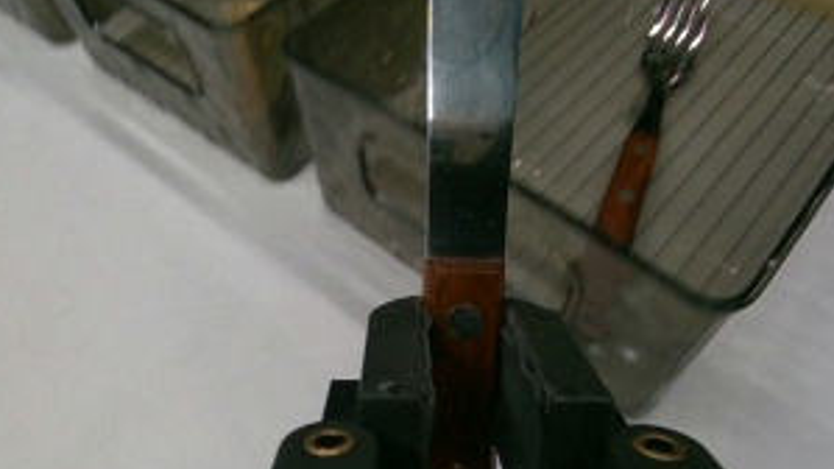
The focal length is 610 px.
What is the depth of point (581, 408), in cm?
7.0
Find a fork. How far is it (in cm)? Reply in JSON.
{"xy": [676, 34], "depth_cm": 28.9}
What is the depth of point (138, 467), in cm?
20.3
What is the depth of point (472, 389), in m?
0.091
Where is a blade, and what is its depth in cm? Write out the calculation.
Pixel: (475, 26)
Opposite edges: (428, 109), (512, 113)
Span in pixels = sqrt((512 - 428)**2 + (113 - 109)**2) = 84 px
Actual span ~ 1.2 cm
Distance from the camera = focal length * actual span / span in pixels = 610 * 1.2 / 84 = 8.7 cm
